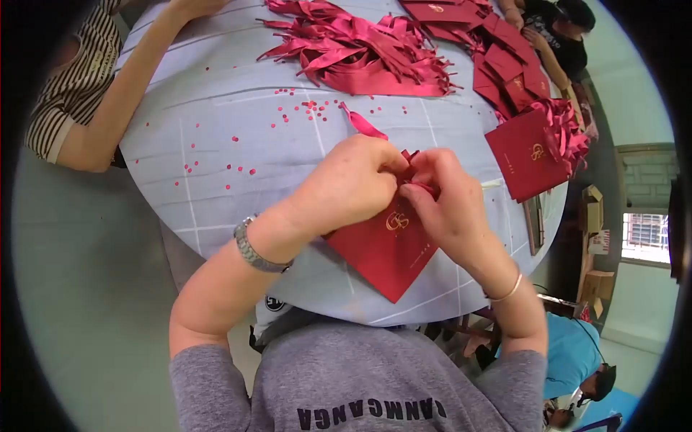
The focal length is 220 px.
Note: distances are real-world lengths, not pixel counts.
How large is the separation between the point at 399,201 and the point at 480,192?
3.63 inches

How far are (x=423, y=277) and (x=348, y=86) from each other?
277 millimetres

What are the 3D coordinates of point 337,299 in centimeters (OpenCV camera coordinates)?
(-1.5, 8.8, 25.9)

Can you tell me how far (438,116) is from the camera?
0.965 ft

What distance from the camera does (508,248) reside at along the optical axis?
0.350 metres

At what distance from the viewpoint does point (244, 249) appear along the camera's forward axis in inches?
6.24

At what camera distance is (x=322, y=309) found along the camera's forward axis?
255mm

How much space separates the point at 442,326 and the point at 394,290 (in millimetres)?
1316

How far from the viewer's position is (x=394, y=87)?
26.6 cm

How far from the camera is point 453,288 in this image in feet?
1.026

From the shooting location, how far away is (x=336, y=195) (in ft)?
0.491

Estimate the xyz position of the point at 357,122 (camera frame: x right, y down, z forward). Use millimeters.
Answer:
(9, -125, 243)

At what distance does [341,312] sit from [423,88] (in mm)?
346

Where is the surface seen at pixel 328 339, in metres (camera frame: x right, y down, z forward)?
(-0.027, 0.145, 0.259)

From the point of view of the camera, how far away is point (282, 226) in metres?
0.151

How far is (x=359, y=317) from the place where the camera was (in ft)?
0.881

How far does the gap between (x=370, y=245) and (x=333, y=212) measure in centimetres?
10.1

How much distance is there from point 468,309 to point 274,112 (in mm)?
415
